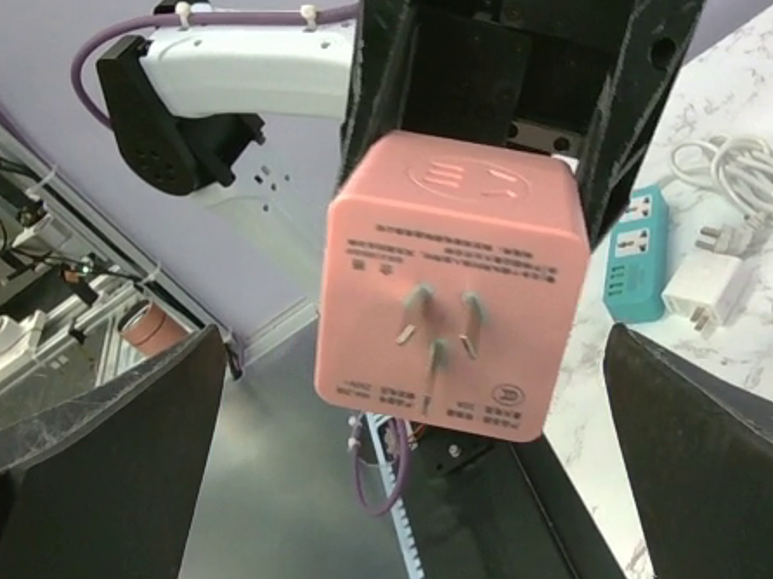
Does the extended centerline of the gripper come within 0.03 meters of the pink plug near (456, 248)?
yes
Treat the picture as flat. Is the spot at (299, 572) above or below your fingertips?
below
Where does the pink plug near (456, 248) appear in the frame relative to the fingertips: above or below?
above
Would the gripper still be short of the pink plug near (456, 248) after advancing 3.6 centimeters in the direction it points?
no
